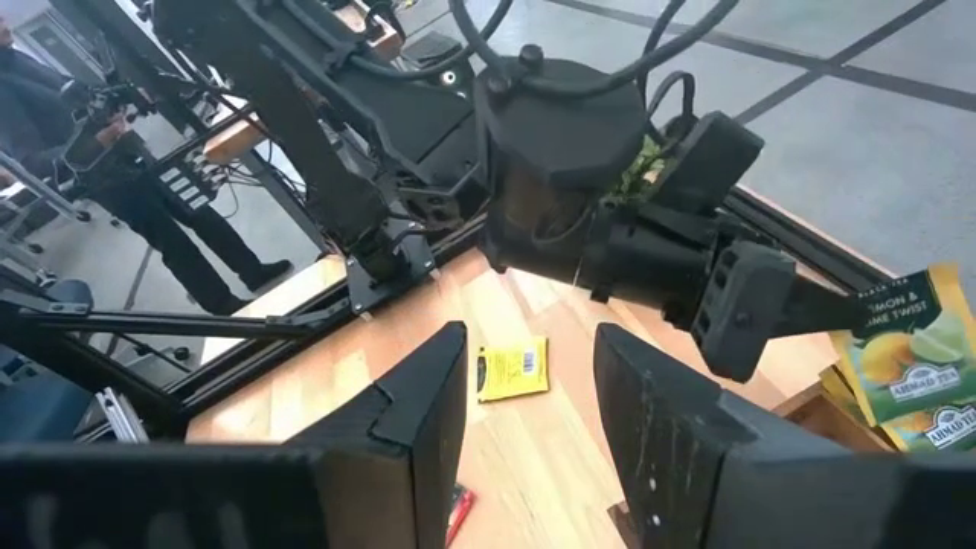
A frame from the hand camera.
Distance from the fingertips to the yellow tea sachet at column 906, row 353: 27.7 cm.
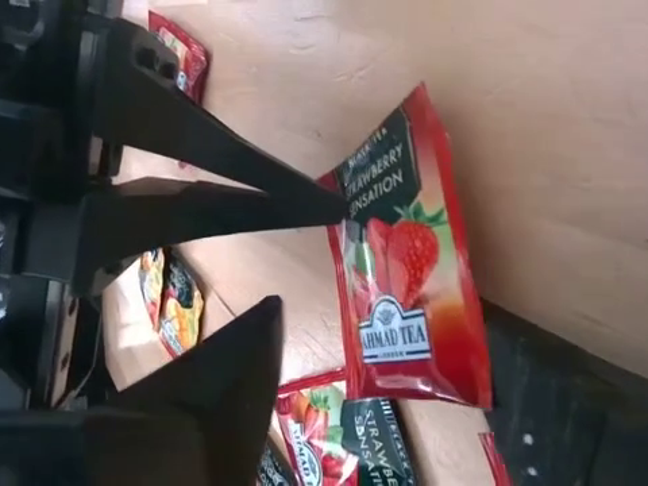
Distance from the fingertips to the red strawberry sachet at column 340, row 432: 6.3 cm.
